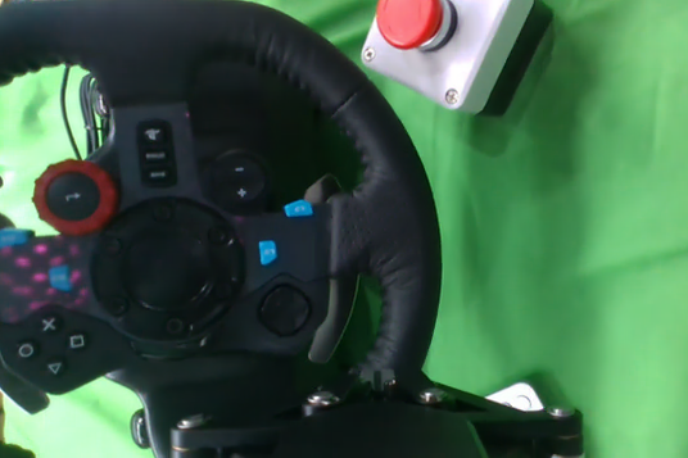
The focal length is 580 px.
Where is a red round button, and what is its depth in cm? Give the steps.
Position in the image: (404, 28)
Endpoints: (378, 23), (442, 23)
Apparent size = 442 - 378 = 64 px
True size ≈ 3.2 cm
Distance from the camera = focal length · true size / apparent size = 580 · 3.2 / 64 = 29.0 cm
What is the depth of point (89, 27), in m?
0.256
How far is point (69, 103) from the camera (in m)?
0.562
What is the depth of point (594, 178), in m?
0.328
